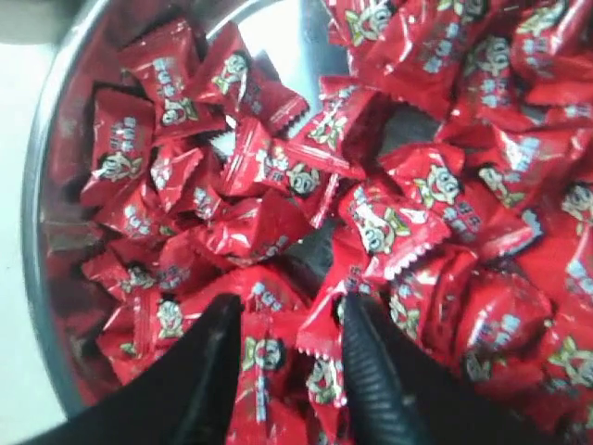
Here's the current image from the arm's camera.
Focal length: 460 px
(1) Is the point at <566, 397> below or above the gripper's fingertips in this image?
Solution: below
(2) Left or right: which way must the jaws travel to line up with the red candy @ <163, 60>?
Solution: left
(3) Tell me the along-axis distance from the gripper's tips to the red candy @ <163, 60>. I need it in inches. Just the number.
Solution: 3.1
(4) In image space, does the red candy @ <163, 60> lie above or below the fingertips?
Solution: above
